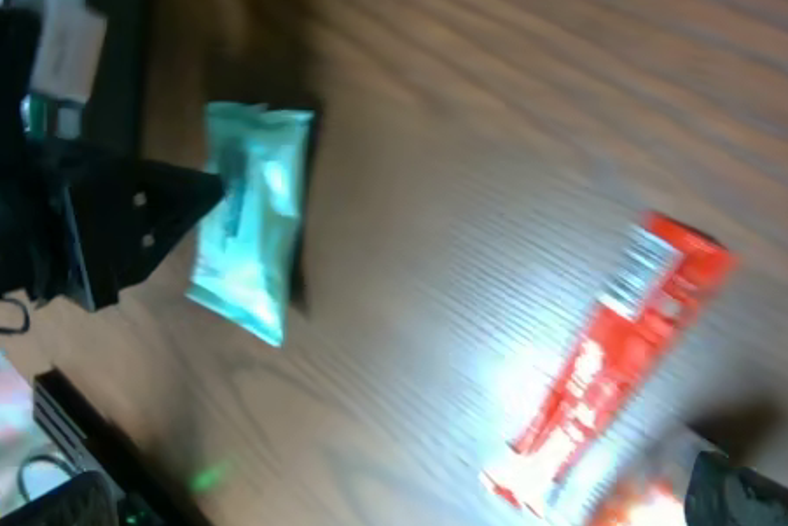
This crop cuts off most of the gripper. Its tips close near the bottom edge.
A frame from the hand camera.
Am I, at my fingertips, closer than 17 inches to the package at <255, 137>? (Y/N)
Y.

Forward distance along the gripper's axis, fingertips to the red snack packet at <675, 269>, in inches? No need to be exact. Spell it out.
Five inches.

I need to center on the red snack packet at <675, 269>. Shift left or right?
Right.

